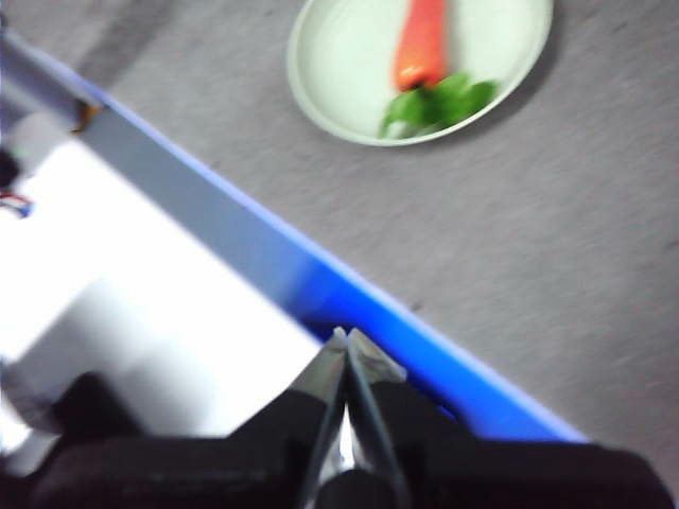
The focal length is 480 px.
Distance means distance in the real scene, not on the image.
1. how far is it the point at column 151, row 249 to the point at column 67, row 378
around 12.0 cm
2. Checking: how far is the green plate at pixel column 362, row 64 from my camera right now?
around 39.7 cm
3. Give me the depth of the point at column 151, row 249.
around 40.0 cm
